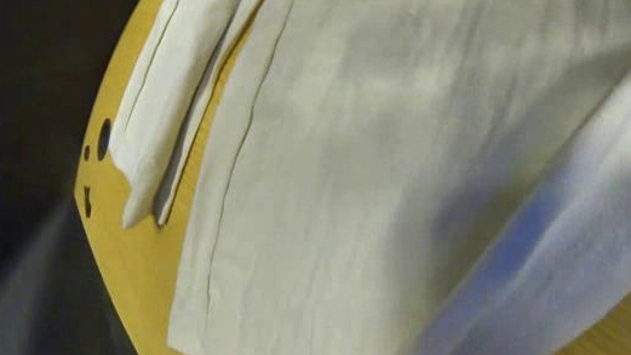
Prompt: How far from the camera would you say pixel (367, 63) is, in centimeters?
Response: ~15.1 cm

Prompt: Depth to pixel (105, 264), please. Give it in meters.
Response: ~0.390 m

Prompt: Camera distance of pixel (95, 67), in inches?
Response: ~19.6 in

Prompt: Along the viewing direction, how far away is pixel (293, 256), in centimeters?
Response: ~16.2 cm

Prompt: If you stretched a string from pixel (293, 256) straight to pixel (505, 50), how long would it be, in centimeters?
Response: ~12.3 cm

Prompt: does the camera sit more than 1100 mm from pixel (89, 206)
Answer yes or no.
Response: No

